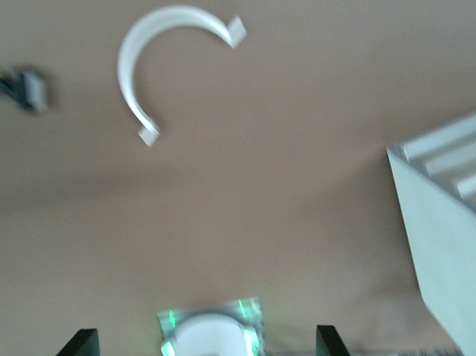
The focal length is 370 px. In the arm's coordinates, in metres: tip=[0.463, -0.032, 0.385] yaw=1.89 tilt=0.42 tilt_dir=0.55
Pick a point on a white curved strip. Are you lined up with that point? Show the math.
White curved strip: at (169, 17)
Going straight down, the gripper lands at: (195, 107)
Gap right in the picture ≈ -0.024 m
Gap up in the picture ≈ 0.114 m
Picture right, in the arm's axes = (cos(yaw), sin(yaw)) = (cos(1.89), sin(1.89)) = (-0.314, 0.949)
Picture up, in the arm's axes = (-sin(yaw), cos(yaw)) = (-0.949, -0.314)
Move = gap right × picture right + gap up × picture up = -0.024 × (-0.314, 0.949) + 0.114 × (-0.949, -0.314) = (-0.101, -0.059) m
Goal = tip + move = (0.463, -0.032) + (-0.101, -0.059) = (0.362, -0.091) m
Length of the move = √((-0.101)² + (-0.059)²) = 0.117 m
Lined up (within 0.02 m)? 0.117 ≥ 0.02, so no
